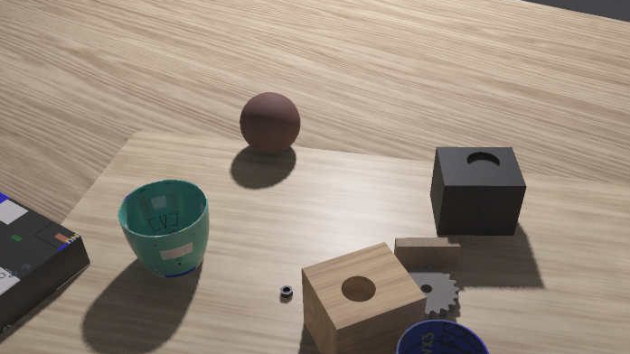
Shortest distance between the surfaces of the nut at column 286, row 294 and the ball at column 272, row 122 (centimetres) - 18.2 centimeters
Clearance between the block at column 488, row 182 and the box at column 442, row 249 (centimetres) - 2.9 centimeters
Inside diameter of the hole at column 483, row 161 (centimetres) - 3.0 centimeters
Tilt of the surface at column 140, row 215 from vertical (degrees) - 9°
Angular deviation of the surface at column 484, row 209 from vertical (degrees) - 0°
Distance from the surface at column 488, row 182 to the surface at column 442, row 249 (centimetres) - 7.3 centimeters
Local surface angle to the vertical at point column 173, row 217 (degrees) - 14°
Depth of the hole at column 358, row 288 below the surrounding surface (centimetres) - 1.5 centimeters
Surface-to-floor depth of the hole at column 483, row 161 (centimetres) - 0.6 centimeters
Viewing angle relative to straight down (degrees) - 52°
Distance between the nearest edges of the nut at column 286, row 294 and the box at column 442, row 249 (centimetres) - 9.5 centimeters
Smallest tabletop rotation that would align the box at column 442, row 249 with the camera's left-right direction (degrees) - 1°
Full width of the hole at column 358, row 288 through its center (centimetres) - 2.5 centimeters
